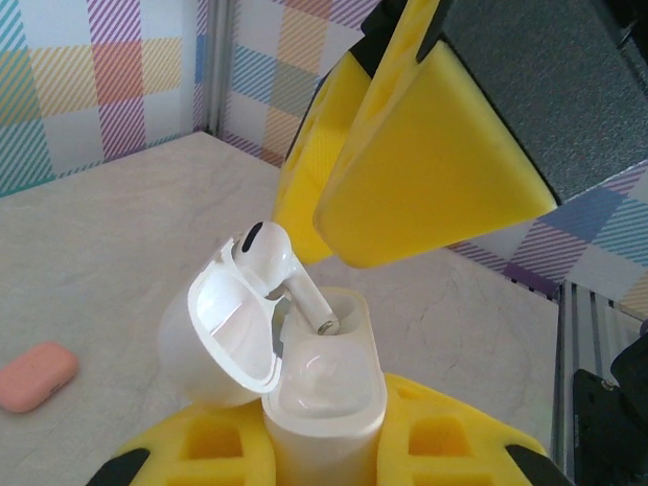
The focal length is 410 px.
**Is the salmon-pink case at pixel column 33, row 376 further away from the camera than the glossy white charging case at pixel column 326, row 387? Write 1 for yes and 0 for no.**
1

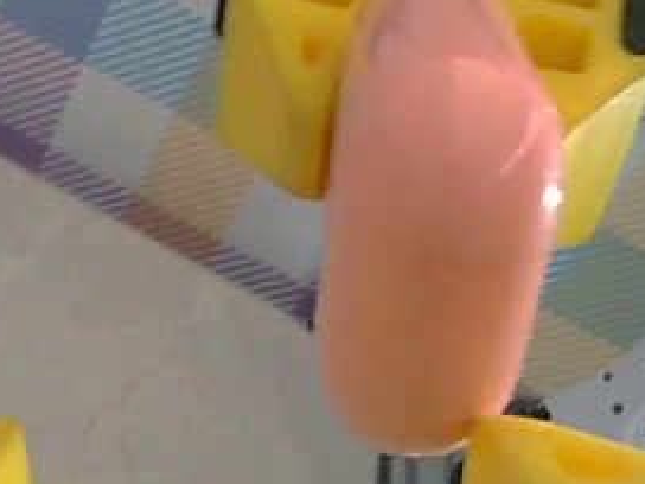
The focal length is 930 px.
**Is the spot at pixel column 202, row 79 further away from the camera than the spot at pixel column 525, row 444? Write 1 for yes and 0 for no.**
1

